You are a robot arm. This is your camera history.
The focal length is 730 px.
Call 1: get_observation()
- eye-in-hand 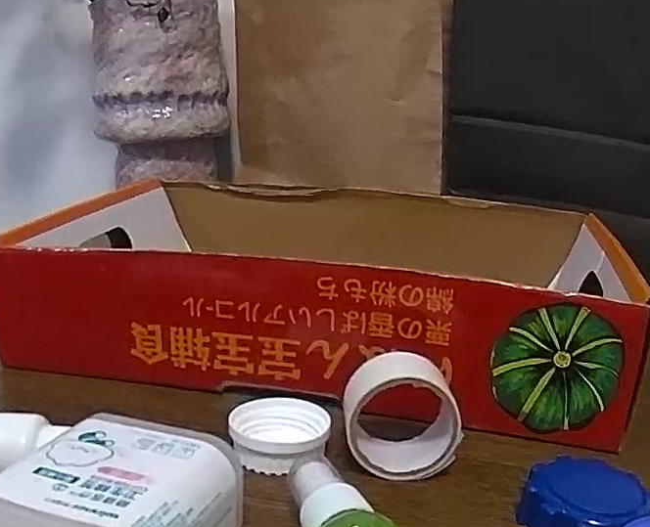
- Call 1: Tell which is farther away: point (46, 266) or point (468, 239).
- Point (468, 239)
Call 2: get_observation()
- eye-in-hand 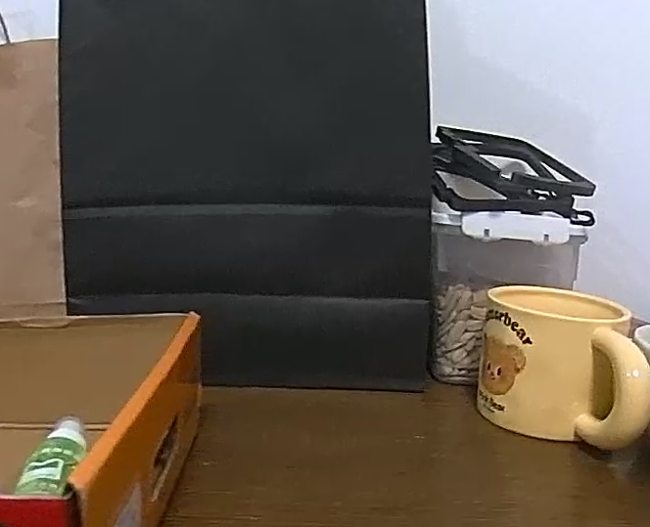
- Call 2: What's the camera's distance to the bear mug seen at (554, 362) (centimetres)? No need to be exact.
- Around 42 cm
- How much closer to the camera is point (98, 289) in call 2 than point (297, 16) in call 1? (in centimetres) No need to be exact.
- 18 cm
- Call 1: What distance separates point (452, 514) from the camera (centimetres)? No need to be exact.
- Around 26 cm
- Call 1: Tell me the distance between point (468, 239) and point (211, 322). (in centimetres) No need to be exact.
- Around 25 cm
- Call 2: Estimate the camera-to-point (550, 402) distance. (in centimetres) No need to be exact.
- Around 42 cm
